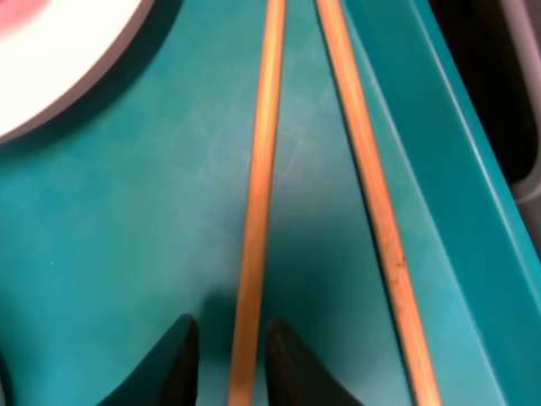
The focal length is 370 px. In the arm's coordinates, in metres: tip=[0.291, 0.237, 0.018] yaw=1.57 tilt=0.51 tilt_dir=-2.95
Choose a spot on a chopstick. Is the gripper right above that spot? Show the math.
Chopstick: pixel (402, 298)
Where the gripper would land: (236, 316)
Offset right in the picture ≈ 0.051 m
Offset up in the picture ≈ 0.007 m
Picture right, in the arm's axes = (cos(yaw), sin(yaw)) = (cos(1.57), sin(1.57)) = (0.001, 1.000)
Picture up, in the arm's axes = (-sin(yaw), cos(yaw)) = (-1.000, 0.001)
Move = offset right · picture right + offset up · picture up = 0.051 · (0.001, 1.000) + 0.007 · (-1.000, 0.001) = (-0.007, 0.051) m
Goal = tip + move = (0.291, 0.237) + (-0.007, 0.051) = (0.284, 0.288) m
Length of the move = √((-0.007)² + 0.051²) = 0.051 m
Lined up (within 0.02 m)? 0.051 ≥ 0.02, so no
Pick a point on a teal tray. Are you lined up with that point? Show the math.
Teal tray: pixel (67, 230)
Where the gripper would land: (236, 316)
Offset right in the picture ≈ -0.060 m
Offset up in the picture ≈ 0.027 m
Picture right, in the arm's axes = (cos(yaw), sin(yaw)) = (cos(1.57), sin(1.57)) = (0.001, 1.000)
Picture up, in the arm's axes = (-sin(yaw), cos(yaw)) = (-1.000, 0.001)
Move = offset right · picture right + offset up · picture up = -0.060 · (0.001, 1.000) + 0.027 · (-1.000, 0.001) = (-0.027, -0.060) m
Goal = tip + move = (0.291, 0.237) + (-0.027, -0.060) = (0.264, 0.177) m
Length of the move = √((-0.027)² + (-0.060)²) = 0.066 m
Lined up (within 0.02 m)? 0.066 ≥ 0.02, so no
